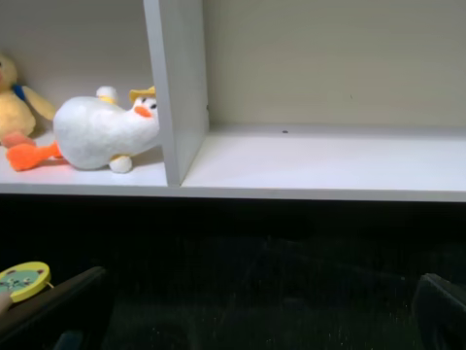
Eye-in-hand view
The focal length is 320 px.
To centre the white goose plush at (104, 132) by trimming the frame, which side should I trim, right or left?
Right.
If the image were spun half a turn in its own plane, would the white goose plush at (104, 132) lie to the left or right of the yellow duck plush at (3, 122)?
Left.
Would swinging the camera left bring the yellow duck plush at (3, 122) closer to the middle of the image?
Yes.
